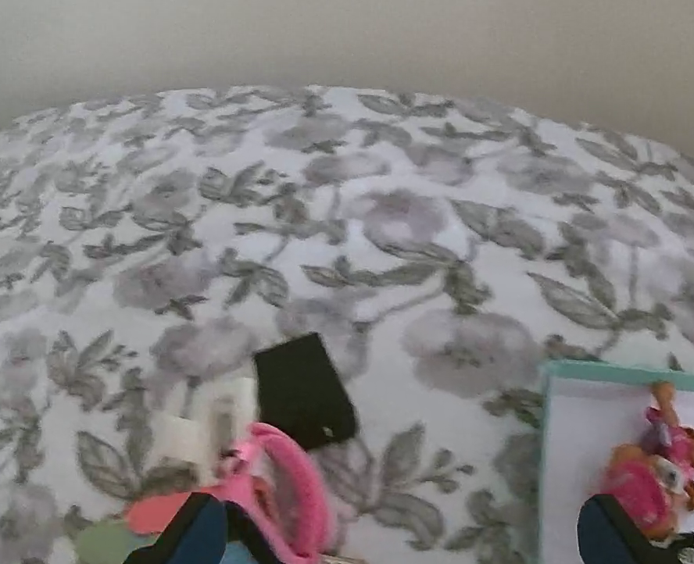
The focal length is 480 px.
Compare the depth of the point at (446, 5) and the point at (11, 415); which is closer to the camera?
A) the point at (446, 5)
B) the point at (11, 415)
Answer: B)
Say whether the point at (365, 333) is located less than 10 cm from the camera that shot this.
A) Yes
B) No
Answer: B)
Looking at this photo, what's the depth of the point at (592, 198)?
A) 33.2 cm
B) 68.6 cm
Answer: A)
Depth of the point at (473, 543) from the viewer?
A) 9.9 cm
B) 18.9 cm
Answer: B)
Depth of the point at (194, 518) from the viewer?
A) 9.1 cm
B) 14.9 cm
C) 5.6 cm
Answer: A)
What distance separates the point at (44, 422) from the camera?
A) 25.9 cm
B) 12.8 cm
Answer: A)
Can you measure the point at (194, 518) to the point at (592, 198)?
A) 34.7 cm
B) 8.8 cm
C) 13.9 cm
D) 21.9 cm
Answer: A)
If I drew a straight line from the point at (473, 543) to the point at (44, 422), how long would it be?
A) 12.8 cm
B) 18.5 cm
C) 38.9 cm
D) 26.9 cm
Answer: D)
